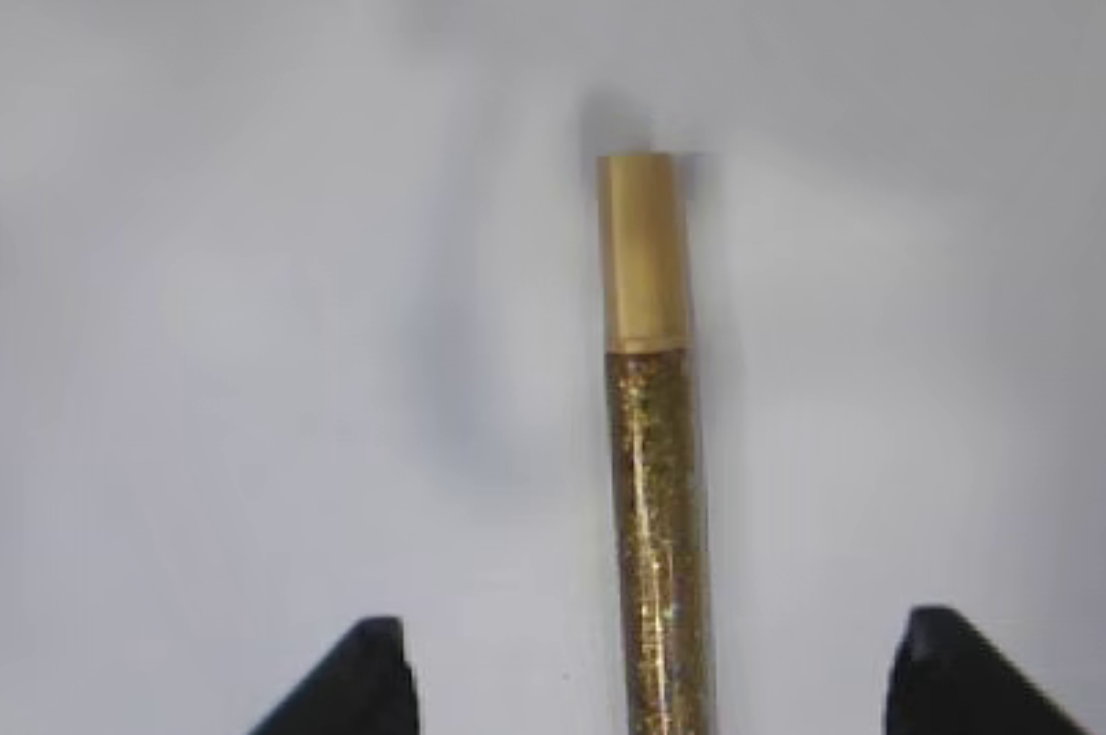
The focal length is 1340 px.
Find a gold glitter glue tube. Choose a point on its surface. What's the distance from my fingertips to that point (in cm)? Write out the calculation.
Where the fingertips would meet: at (643, 650), depth: about 12.1 cm
Gold glitter glue tube: at (654, 426), depth: about 21.9 cm
Forward = object depth - fingertip depth = 21.9 - 12.1 = 9.8 cm
Right of the fingertips: about 0.1 cm
Down from the fingertips: about -1.6 cm
Straight-line distance = sqrt(forward^2 + right^2 + down^2) = sqrt(9.8^2 + 0.1^2 + (-1.6)^2) = 9.9 cm
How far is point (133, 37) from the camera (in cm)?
22.7
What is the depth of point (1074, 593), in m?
0.231
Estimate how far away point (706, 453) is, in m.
0.231
